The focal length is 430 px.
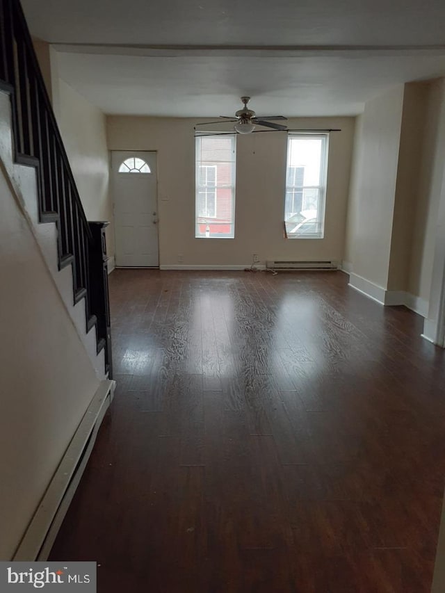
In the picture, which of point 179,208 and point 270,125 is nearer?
point 270,125

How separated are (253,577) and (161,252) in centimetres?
693

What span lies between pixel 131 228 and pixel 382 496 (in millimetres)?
6888

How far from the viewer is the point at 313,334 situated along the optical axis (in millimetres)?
4496

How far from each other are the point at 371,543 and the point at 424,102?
512 cm

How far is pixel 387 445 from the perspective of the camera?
249 centimetres

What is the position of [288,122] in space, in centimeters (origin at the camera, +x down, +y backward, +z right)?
(-314, -771, 118)

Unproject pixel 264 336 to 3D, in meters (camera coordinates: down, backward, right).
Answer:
(0.41, -4.41, 0.43)

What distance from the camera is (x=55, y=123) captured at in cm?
223

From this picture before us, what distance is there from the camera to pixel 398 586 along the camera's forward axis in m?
1.58

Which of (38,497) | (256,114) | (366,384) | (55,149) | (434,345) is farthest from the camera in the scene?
(256,114)

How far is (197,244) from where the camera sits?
8.13 metres

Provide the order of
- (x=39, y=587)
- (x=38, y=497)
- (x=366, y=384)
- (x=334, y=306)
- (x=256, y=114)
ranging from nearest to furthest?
1. (x=39, y=587)
2. (x=38, y=497)
3. (x=366, y=384)
4. (x=334, y=306)
5. (x=256, y=114)

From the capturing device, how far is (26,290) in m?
1.73

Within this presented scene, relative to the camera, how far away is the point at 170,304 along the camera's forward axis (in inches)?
223

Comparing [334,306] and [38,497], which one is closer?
[38,497]

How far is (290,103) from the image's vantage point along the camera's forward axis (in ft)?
21.0

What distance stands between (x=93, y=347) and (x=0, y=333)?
4.24ft

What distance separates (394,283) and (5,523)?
17.2 ft

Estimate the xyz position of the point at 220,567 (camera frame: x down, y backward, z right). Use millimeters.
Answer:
(1044, -1649, -9)

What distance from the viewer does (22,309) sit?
1677 millimetres

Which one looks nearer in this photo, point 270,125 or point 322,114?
point 270,125

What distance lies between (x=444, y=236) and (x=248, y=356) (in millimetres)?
2249
